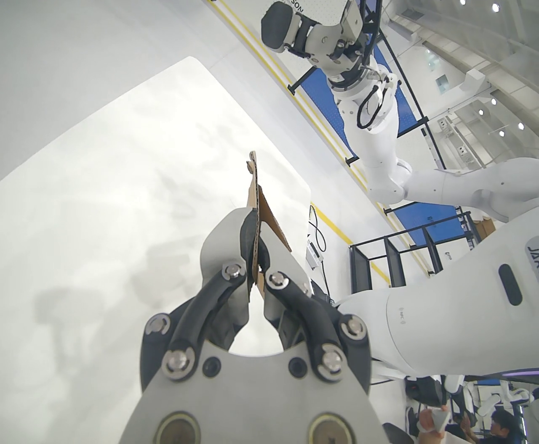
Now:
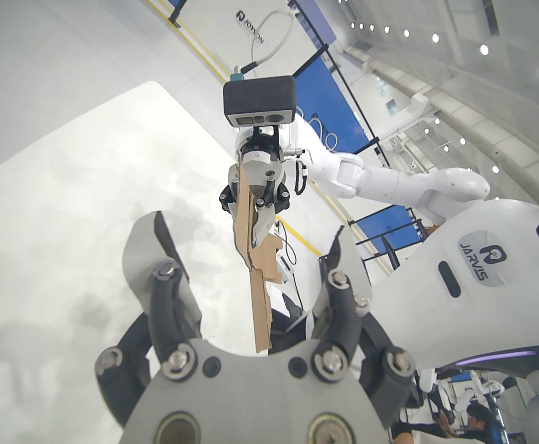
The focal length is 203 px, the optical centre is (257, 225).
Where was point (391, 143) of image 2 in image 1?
[440, 124]
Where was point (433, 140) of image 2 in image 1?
[488, 123]
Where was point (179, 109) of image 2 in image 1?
[217, 86]
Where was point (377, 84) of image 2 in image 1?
[427, 57]
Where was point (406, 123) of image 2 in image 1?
[458, 102]
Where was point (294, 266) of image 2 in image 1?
[323, 253]
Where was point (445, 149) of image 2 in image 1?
[501, 133]
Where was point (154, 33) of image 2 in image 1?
[188, 7]
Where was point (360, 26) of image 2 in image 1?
out of view
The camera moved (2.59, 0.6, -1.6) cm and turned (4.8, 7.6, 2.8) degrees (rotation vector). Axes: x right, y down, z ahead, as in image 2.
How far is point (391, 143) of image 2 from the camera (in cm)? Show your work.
Match in image 1: (440, 124)
Lens distortion: too large to triangulate
Depth by eye: about 481.4 cm
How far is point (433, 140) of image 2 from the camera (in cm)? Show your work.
Match in image 1: (488, 123)
Lens distortion: too large to triangulate
Depth by eye: about 454.2 cm
